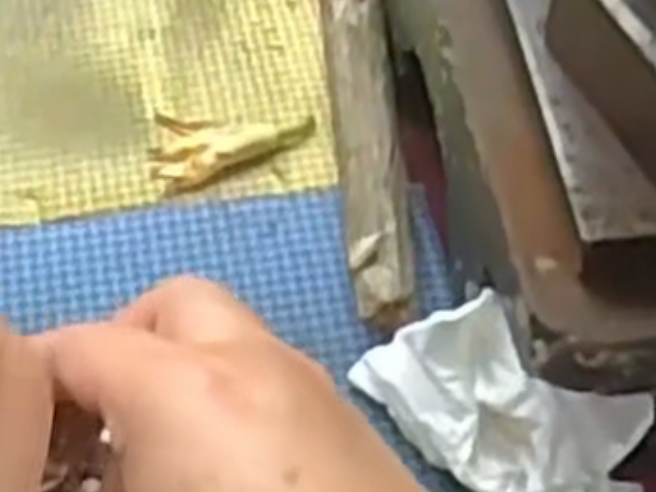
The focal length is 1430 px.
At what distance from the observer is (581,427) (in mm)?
325

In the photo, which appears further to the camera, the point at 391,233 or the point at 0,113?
the point at 0,113

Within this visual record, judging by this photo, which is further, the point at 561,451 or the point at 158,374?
the point at 561,451

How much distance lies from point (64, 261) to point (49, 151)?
0.04m

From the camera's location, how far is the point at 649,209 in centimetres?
30.2

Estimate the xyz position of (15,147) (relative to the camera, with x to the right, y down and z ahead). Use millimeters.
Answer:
(-90, -28, 409)

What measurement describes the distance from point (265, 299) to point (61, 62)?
107mm

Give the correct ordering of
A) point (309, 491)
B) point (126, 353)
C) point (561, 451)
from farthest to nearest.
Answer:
point (561, 451) > point (126, 353) > point (309, 491)

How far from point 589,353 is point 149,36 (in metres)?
0.20

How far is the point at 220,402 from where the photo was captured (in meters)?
0.27

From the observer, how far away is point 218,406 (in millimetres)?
266

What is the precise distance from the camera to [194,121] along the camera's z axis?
1.362ft

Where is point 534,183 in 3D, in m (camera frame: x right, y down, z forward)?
(0.046, -0.014, 0.320)

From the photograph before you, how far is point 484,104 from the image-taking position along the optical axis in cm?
33.7

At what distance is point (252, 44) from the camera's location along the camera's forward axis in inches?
17.22

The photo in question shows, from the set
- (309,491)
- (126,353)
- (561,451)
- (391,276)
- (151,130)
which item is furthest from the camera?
(151,130)

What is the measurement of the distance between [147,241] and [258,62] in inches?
2.90

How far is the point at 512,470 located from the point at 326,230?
89 millimetres

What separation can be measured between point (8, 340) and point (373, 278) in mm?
169

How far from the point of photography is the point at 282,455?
0.852 feet

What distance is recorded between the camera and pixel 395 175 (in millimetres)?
384

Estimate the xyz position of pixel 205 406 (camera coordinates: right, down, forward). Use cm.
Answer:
(-2.3, 3.0, 26.6)

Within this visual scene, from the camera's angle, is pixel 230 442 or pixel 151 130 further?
pixel 151 130
